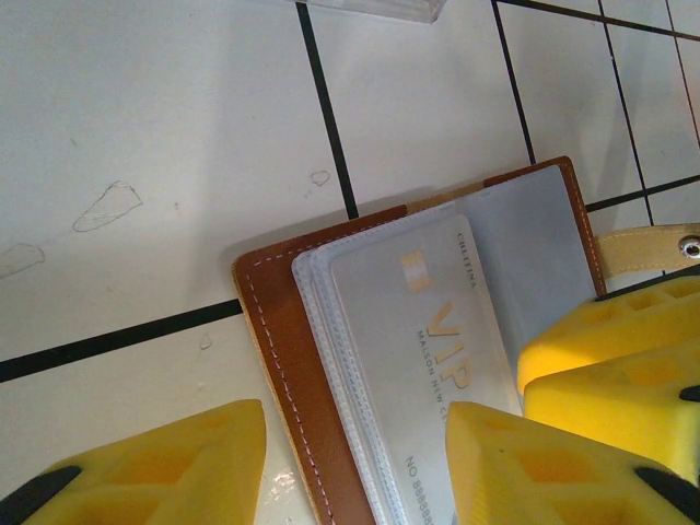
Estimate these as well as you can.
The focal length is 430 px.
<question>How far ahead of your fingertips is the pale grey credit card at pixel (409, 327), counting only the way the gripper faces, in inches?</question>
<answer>1.3 inches</answer>
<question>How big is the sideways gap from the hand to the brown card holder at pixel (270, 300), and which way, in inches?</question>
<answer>0.8 inches left</answer>
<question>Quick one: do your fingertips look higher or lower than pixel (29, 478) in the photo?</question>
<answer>Higher</answer>
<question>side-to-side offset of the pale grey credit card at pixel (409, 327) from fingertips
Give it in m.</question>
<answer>0.016 meters right</answer>
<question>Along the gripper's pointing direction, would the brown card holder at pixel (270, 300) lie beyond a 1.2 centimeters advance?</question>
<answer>Yes</answer>
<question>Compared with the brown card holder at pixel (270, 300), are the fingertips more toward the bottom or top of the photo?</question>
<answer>Bottom</answer>
